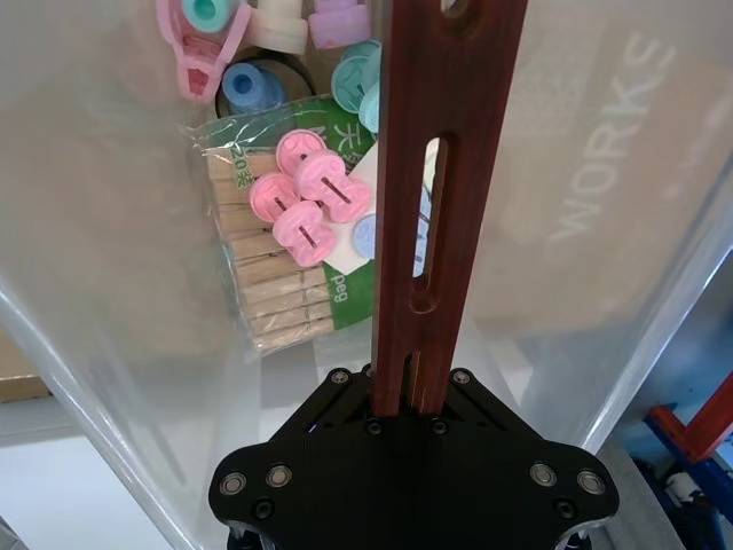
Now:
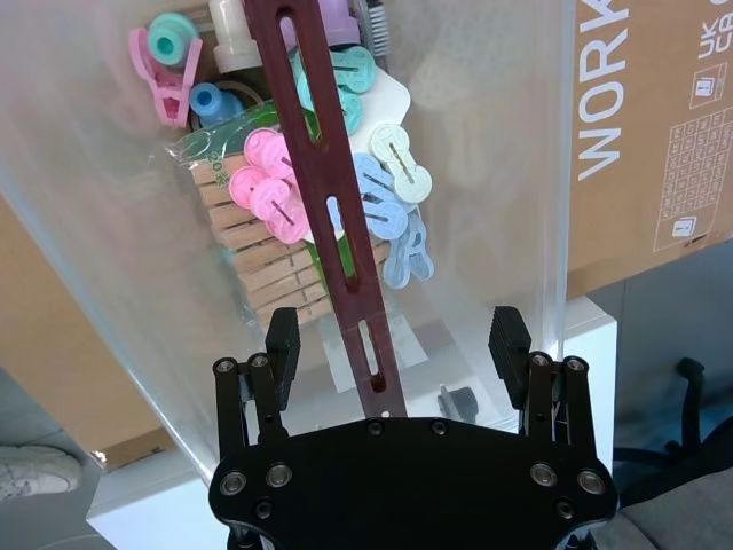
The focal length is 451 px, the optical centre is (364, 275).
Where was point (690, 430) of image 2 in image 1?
hidden
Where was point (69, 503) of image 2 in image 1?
out of view
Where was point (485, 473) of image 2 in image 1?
on the gripper
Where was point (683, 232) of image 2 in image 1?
[606, 305]
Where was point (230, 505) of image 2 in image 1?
on the gripper
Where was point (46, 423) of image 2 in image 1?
out of view
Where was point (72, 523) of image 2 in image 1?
out of view
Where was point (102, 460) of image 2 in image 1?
out of view
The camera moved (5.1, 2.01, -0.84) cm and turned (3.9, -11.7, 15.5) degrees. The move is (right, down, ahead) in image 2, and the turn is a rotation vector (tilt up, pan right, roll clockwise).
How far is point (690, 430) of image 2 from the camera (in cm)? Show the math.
Same point in image 1: hidden, so can't triangulate
Depth by eye ~ 130.7 cm
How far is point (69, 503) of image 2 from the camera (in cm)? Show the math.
Same point in image 1: out of view, so can't triangulate
Depth by eye ~ 100.2 cm
